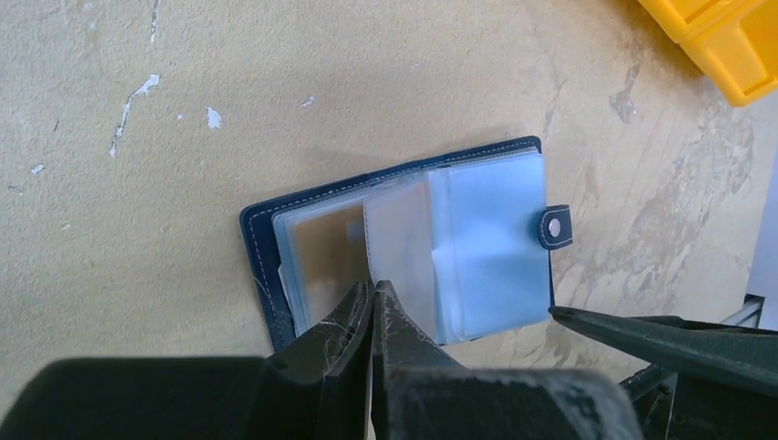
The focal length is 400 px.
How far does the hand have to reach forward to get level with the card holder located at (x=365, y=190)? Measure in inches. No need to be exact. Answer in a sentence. The approach depth from the fingertips to the card holder located at (x=365, y=190) is about 2 inches.
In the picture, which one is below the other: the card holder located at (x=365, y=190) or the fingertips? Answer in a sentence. The fingertips appear below the card holder located at (x=365, y=190) in the picture.
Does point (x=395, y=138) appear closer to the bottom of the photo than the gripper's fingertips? No.
